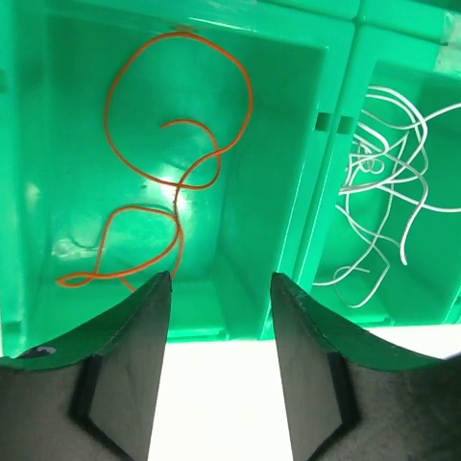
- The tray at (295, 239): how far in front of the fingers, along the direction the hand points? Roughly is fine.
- About 0.02 m.
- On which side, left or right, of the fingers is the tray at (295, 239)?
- Hmm, right.
